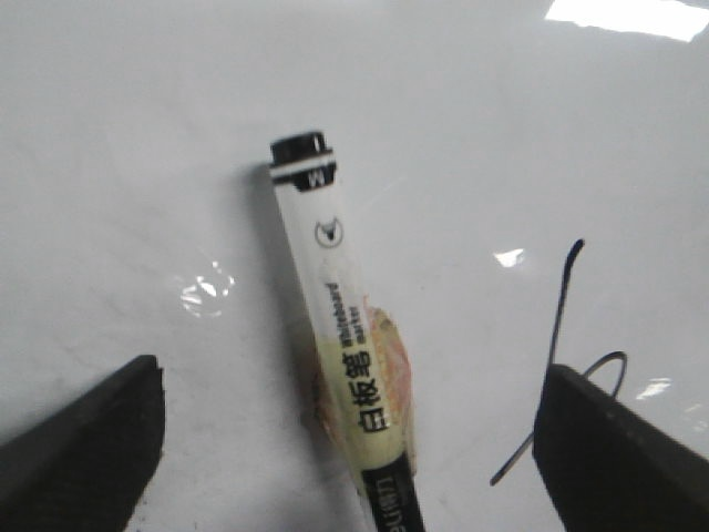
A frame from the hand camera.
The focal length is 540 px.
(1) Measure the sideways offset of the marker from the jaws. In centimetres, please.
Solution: Right: 0.2 cm
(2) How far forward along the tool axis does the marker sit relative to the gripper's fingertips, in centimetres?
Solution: 1.7 cm
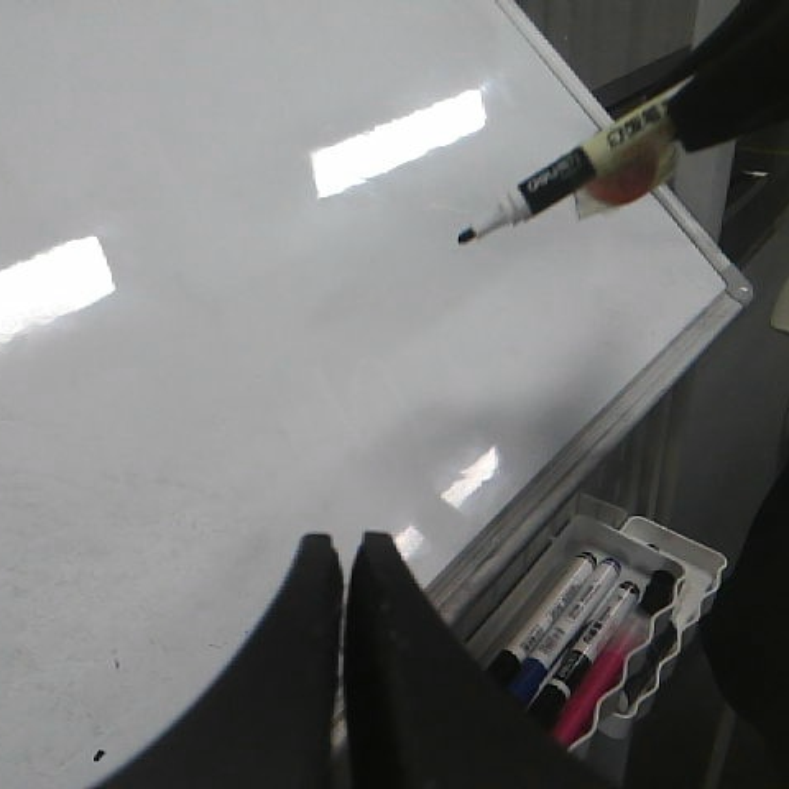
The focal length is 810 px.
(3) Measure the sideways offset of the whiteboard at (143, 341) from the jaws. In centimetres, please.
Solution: Left: 8.0 cm
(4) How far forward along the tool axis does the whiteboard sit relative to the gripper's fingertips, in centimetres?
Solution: 22.5 cm
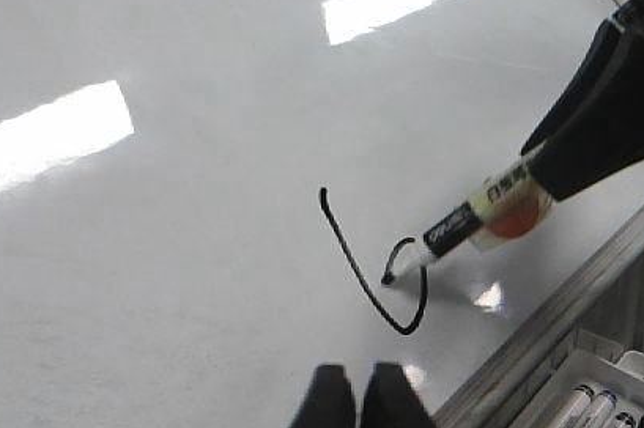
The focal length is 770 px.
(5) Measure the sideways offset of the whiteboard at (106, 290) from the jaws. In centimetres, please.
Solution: Left: 9.5 cm
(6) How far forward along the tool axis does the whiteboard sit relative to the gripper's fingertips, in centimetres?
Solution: 17.6 cm
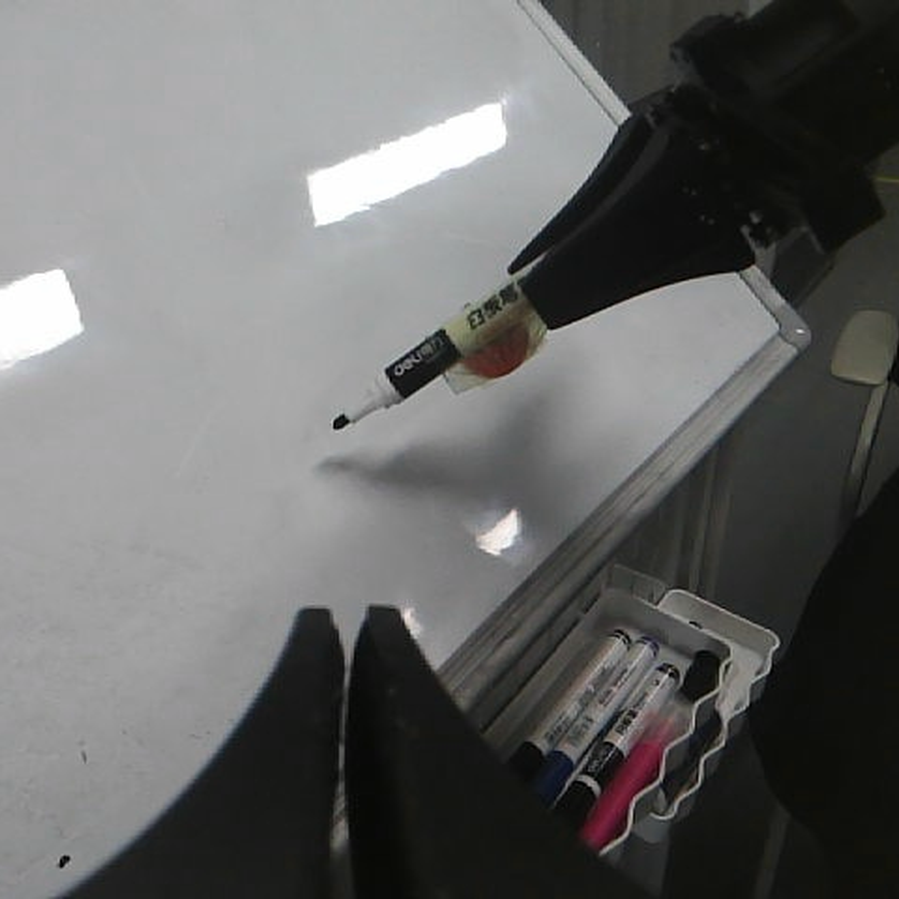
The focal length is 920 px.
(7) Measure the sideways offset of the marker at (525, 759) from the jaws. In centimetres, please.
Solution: Right: 10.5 cm
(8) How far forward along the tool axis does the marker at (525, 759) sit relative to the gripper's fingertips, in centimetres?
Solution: 31.8 cm
